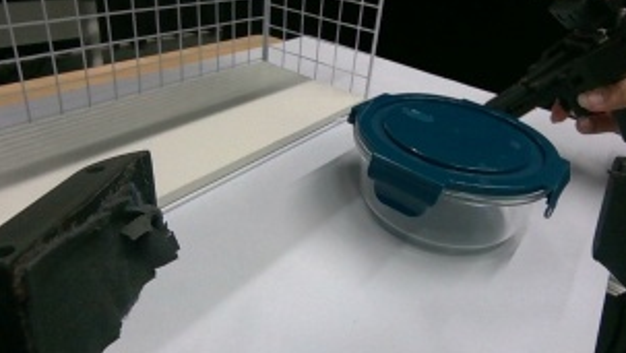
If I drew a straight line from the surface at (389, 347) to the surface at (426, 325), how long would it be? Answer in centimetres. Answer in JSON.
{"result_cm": 2.9}
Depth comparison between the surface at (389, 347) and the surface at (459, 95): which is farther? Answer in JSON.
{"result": "surface at (459, 95)"}
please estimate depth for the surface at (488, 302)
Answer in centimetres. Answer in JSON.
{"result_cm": 27.5}
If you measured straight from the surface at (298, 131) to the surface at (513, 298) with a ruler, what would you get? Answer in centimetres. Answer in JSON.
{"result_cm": 23.0}
